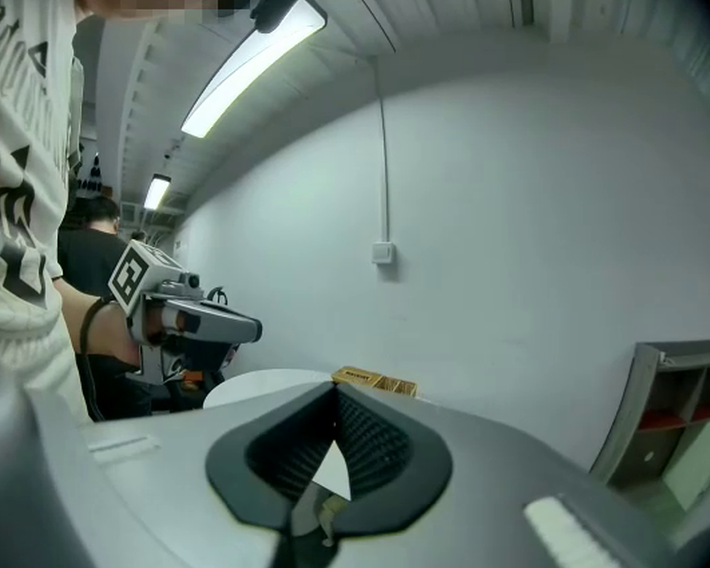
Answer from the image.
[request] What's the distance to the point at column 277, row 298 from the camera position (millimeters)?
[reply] Around 1234 mm.
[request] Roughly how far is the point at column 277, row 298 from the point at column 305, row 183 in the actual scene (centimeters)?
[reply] The distance is about 74.3 cm.
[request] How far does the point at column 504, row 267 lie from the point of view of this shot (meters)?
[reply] Roughly 0.639 m from the viewpoint.
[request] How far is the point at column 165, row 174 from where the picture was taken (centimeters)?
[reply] Somewhere near 184.0 cm.
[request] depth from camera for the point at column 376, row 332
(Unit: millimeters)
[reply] Estimated at 884 mm.
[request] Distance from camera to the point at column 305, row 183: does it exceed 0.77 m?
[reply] yep
